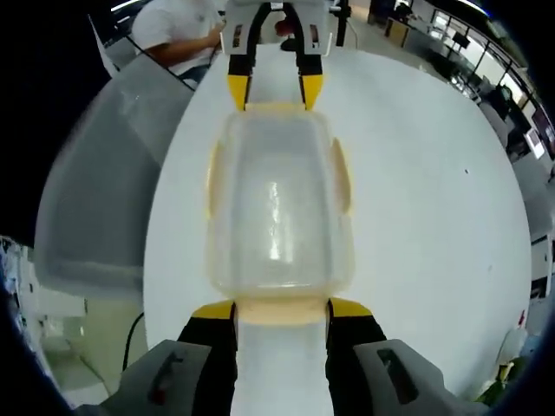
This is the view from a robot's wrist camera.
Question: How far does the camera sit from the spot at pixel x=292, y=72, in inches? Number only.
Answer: 12.5

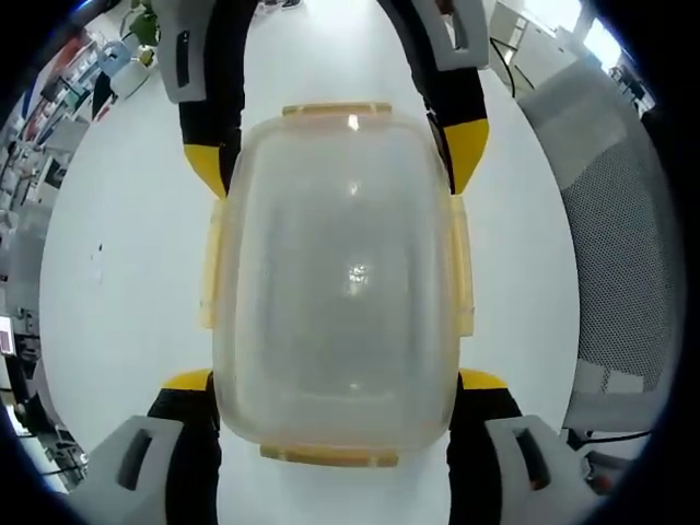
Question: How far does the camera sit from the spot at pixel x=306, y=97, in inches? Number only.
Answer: 8.0

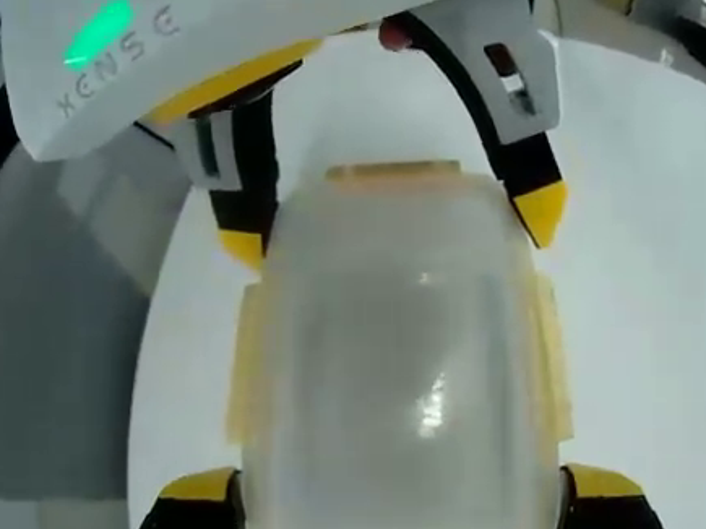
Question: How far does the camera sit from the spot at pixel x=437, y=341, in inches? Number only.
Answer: 3.7

